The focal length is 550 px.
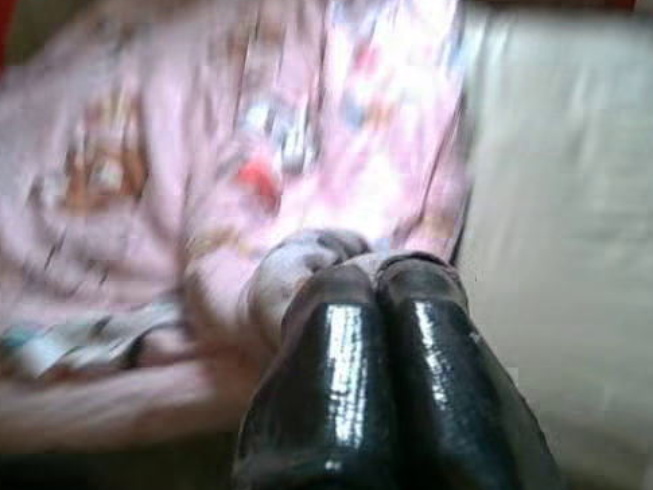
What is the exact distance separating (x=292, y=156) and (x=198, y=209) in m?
0.172

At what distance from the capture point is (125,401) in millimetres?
527

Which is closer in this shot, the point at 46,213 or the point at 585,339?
the point at 585,339

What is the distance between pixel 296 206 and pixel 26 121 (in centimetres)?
52.9

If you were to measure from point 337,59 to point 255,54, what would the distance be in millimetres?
193

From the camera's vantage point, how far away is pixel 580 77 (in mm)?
901

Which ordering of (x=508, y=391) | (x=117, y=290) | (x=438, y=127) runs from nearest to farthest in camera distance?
(x=508, y=391) < (x=117, y=290) < (x=438, y=127)

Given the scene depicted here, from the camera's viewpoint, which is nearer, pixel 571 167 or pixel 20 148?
pixel 571 167

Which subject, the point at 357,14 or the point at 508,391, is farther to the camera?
the point at 357,14

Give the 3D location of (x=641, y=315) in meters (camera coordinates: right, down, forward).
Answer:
(0.317, 0.071, 0.525)

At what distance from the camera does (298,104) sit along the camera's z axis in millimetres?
860

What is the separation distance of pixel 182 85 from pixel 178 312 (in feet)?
1.794

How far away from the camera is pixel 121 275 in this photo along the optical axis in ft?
2.174

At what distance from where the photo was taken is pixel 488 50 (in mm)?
1008

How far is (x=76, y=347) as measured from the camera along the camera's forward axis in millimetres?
584

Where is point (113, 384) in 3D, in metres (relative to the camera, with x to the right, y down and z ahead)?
(-0.212, 0.139, 0.539)

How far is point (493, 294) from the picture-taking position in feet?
1.878

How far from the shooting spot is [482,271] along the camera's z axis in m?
0.601

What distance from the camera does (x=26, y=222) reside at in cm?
72.5

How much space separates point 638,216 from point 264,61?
715mm

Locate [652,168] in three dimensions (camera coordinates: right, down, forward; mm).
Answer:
(440, -103, 708)

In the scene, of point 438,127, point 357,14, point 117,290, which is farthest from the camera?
point 357,14

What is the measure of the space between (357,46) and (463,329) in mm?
1027
